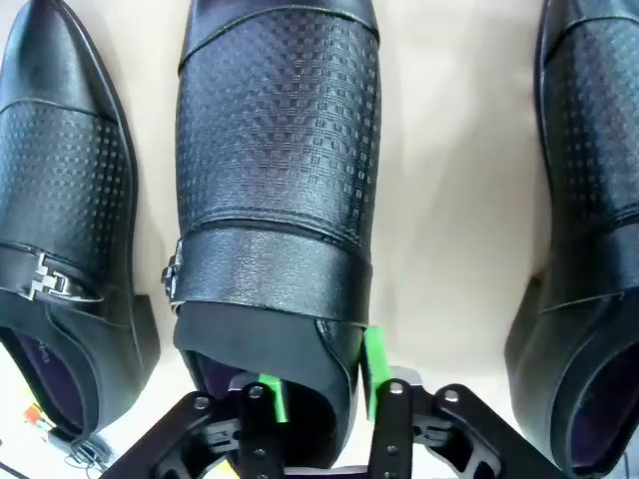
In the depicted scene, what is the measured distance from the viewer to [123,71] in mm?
160

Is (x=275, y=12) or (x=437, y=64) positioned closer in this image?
(x=275, y=12)

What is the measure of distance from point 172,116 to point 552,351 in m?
0.207

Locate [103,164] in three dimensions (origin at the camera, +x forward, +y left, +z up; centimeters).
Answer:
(16.1, 11.2, 4.2)

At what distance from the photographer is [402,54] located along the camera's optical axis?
14.0 cm

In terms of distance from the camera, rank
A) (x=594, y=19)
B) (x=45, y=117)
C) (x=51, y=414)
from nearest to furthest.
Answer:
(x=594, y=19) → (x=45, y=117) → (x=51, y=414)

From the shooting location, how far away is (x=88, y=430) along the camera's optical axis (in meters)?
0.172

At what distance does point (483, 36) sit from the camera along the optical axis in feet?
0.424

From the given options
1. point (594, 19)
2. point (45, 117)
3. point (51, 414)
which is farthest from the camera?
point (51, 414)

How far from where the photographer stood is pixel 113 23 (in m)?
0.147

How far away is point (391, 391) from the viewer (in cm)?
9.9

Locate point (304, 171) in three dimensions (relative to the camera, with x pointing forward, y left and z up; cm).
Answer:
(10.7, 0.5, 2.2)

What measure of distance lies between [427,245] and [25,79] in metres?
0.231

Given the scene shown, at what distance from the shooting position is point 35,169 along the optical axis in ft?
0.459

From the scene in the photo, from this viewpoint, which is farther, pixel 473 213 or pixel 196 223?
pixel 473 213

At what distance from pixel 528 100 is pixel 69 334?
0.250 meters

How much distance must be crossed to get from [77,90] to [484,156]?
8.02 inches

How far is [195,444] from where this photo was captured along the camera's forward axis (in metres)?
0.086

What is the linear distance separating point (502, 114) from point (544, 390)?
123 millimetres

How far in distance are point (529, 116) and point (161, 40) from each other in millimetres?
182

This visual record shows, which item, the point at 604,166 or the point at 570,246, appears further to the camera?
the point at 570,246

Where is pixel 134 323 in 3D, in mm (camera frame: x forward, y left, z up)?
(204, 116, -49)

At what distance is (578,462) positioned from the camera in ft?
0.379
